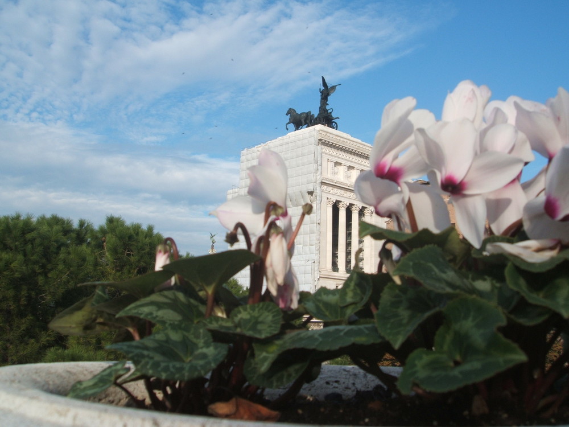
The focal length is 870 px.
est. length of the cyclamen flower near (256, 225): 8.0 centimetres
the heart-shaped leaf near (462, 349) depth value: 36.2 centimetres
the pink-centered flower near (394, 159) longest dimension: 6.0 centimetres
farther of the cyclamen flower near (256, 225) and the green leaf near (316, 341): The cyclamen flower
